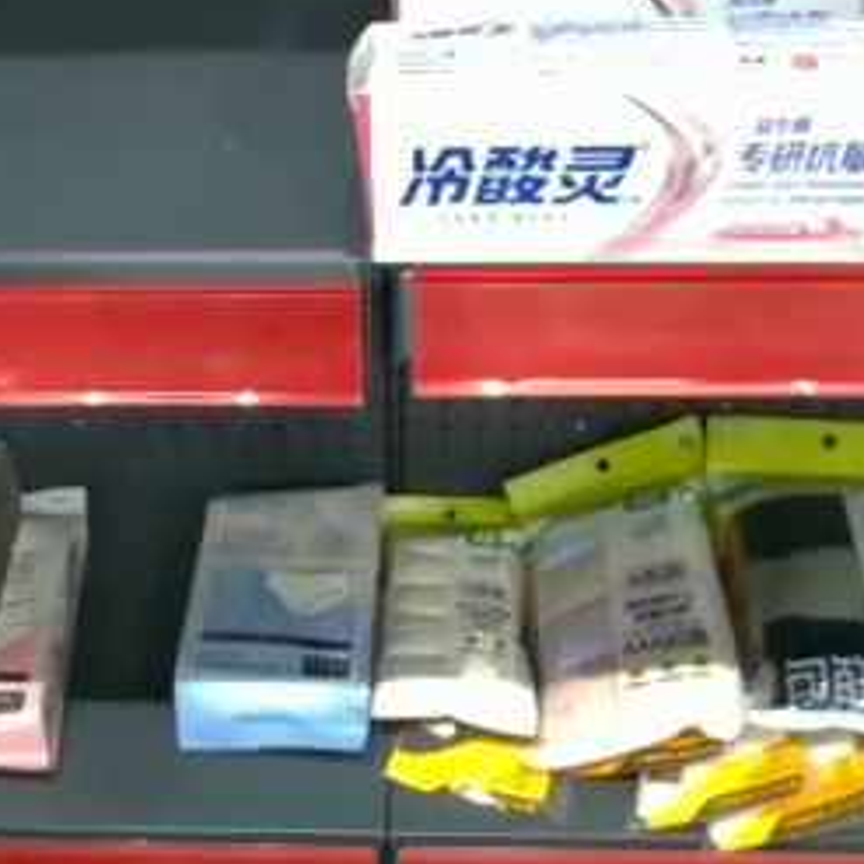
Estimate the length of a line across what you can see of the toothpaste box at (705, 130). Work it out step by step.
Actual span ≈ 6.6 cm
Edges: (703, 22), (708, 260)
Span in pixels = √((708 − 703)² + (260 − 22)²) = 238 px
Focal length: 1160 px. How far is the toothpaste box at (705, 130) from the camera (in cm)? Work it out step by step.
Depth = focal length × actual span / span in pixels = 1160 × 6.6 / 238 = 32.2 cm
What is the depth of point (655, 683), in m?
0.66
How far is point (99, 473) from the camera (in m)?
0.83
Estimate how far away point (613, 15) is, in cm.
37.5
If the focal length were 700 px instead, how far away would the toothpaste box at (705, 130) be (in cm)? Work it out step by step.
Depth = focal length × actual span / span in pixels = 700 × 6.6 / 238 = 19.4 cm
